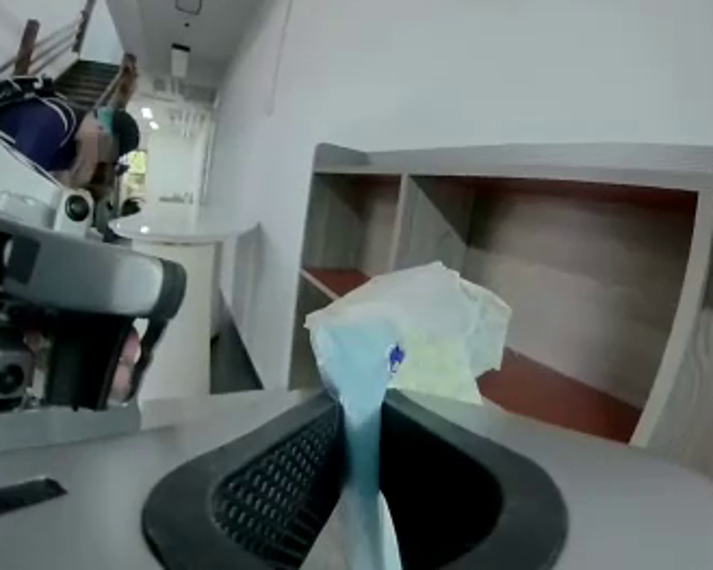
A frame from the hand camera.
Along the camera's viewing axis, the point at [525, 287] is 39.2 cm out.
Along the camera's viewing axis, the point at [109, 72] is 293.8 cm out.
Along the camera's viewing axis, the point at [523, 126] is 37.7 cm out.
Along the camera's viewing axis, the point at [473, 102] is 44.5 cm out.
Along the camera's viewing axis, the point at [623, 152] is 26.8 cm out.
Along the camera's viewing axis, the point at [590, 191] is 25.4 cm out.
